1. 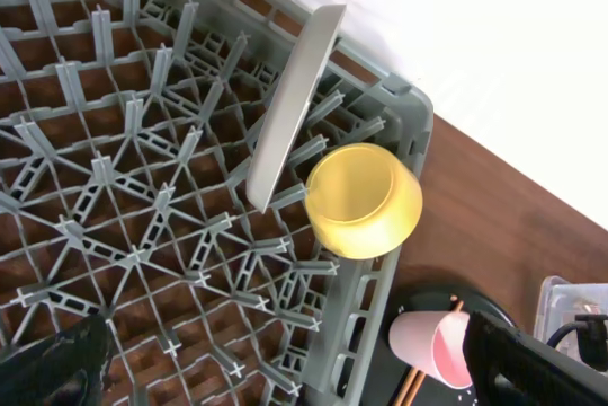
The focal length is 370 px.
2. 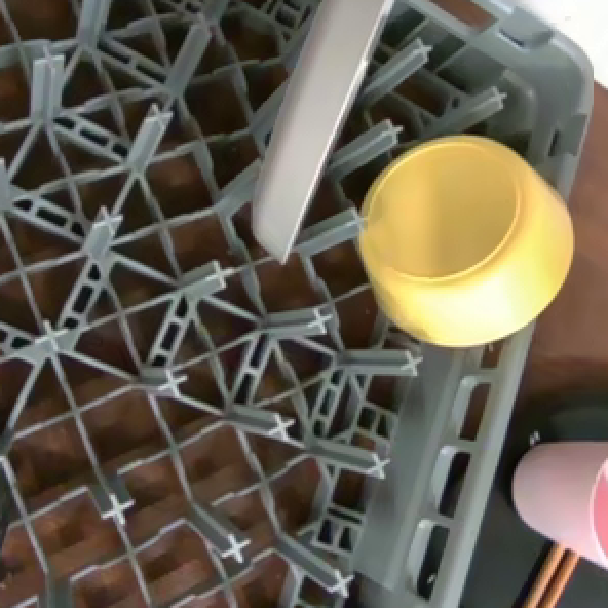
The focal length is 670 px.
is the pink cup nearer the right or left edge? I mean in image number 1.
right

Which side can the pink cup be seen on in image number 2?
right

